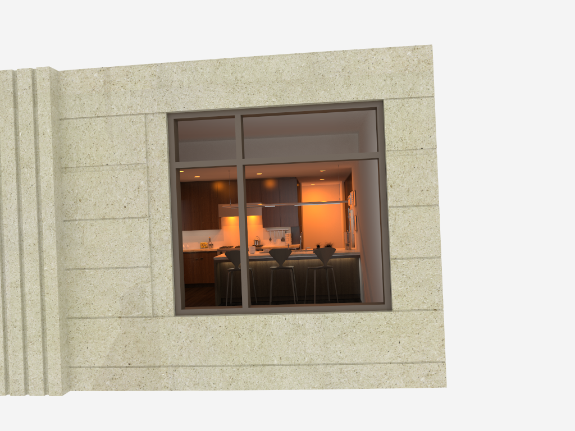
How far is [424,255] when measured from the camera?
511 centimetres

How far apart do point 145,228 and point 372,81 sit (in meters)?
2.86

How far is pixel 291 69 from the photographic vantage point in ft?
17.1

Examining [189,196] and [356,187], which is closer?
[356,187]

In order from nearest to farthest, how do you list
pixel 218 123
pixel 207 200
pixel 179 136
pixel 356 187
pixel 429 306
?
1. pixel 429 306
2. pixel 218 123
3. pixel 179 136
4. pixel 356 187
5. pixel 207 200

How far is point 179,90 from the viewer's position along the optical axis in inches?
210

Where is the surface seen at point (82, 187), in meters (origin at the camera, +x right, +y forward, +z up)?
(-2.24, 5.44, 0.30)

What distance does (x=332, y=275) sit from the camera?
372 inches

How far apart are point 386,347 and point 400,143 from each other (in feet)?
6.89

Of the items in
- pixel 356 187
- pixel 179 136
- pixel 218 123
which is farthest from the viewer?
pixel 356 187

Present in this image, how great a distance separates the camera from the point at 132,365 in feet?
17.6

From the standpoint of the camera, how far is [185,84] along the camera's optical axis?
5316 mm

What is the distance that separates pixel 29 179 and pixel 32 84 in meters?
1.02

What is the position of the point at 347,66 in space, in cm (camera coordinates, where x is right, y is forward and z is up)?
(62, 517, 155)

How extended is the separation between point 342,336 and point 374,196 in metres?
2.03

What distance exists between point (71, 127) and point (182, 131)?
239 cm

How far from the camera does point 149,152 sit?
538 centimetres

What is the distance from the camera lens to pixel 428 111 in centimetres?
511

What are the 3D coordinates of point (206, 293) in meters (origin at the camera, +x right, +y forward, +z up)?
(-1.78, 11.01, -1.72)

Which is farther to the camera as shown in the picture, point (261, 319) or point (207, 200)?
point (207, 200)

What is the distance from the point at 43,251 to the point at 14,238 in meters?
0.36

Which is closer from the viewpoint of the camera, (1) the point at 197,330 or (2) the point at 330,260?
(1) the point at 197,330

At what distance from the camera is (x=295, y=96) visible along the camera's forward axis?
521cm
